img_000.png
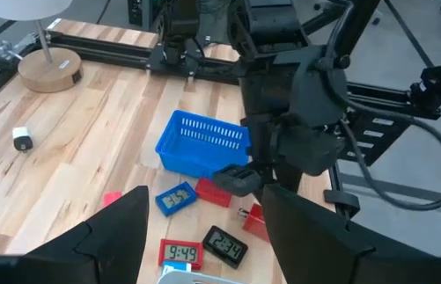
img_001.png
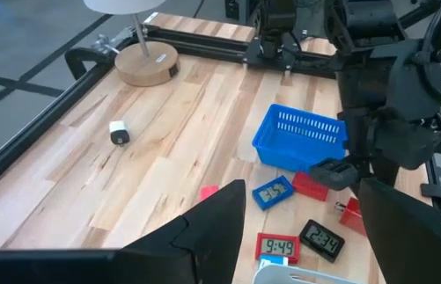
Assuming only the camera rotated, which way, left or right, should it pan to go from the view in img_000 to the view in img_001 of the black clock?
Left
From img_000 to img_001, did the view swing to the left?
Yes
